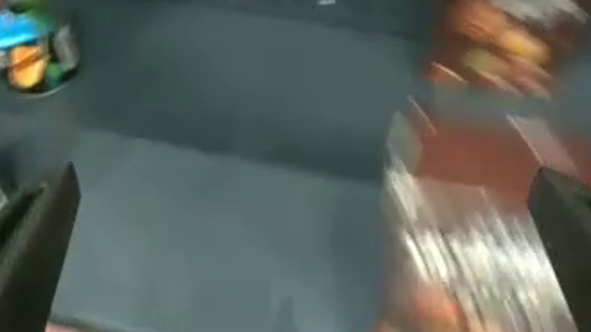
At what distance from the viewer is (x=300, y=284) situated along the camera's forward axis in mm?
357

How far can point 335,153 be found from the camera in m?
0.415

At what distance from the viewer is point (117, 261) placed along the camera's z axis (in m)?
0.363

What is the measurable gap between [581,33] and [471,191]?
263 millimetres

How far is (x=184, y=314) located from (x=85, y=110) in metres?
0.183

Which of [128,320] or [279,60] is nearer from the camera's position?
[128,320]

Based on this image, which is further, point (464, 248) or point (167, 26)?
point (167, 26)

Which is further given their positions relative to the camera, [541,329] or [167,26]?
[167,26]

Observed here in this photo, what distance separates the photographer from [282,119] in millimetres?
431

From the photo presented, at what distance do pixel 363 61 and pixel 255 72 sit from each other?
8.5 cm

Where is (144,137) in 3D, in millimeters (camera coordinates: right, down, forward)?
(-109, -20, 419)

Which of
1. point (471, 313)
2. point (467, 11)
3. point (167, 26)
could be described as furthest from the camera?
point (167, 26)

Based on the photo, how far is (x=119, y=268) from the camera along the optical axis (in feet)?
1.179

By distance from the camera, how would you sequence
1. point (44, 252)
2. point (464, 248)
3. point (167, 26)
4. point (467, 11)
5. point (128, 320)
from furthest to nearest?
point (167, 26) → point (467, 11) → point (128, 320) → point (464, 248) → point (44, 252)

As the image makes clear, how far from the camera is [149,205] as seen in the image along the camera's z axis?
387 mm

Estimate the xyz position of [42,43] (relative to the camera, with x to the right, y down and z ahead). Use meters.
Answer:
(-0.182, -0.087, 0.417)

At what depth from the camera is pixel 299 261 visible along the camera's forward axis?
0.366 m

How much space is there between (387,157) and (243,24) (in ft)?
0.561

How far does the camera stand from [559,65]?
0.440 meters

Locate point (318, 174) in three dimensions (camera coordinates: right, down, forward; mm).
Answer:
(15, 7, 403)

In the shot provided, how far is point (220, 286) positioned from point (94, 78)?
0.669ft

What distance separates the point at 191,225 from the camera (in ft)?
1.243

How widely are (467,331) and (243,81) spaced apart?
24.6 cm
